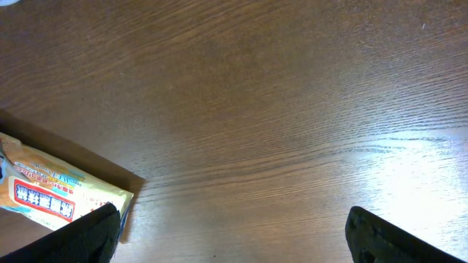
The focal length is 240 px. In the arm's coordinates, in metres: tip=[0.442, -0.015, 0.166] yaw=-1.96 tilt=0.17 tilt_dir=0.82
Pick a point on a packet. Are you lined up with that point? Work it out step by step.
Packet: pixel (51, 192)
Where the gripper would land: (257, 106)
Offset right in the picture ~ -0.269 m
Offset up in the picture ~ -0.125 m
Picture right, in the arm's axes = (cos(yaw), sin(yaw)) = (cos(-1.96), sin(-1.96)) = (-0.379, -0.925)
Picture up, in the arm's axes = (-sin(yaw), cos(yaw)) = (0.925, -0.379)
Move = offset right * picture right + offset up * picture up = -0.269 * (-0.379, -0.925) + (-0.125) * (0.925, -0.379) = (-0.014, 0.296) m
Target = tip + move = (0.442, -0.015) + (-0.014, 0.296) = (0.428, 0.281) m
Distance to move = sqrt((-0.014)**2 + 0.296**2) = 0.296 m
Lined up (within 0.02 m)? 0.296 >= 0.02, so no
